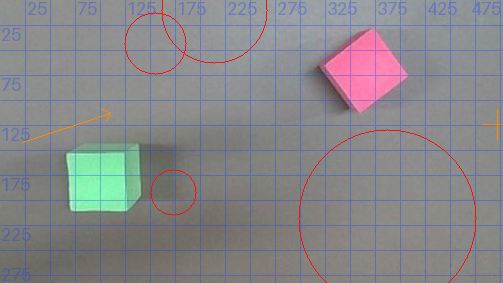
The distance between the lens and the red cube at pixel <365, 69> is 52.3cm.
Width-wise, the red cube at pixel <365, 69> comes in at 6.4cm.
